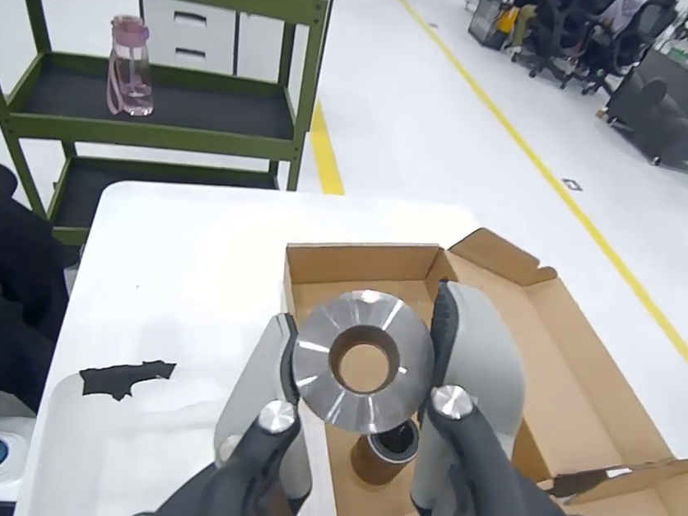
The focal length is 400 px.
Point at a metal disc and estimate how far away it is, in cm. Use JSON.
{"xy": [368, 327], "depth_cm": 11.5}
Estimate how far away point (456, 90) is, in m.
2.709
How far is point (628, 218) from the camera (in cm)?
214.8
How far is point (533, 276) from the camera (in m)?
0.630
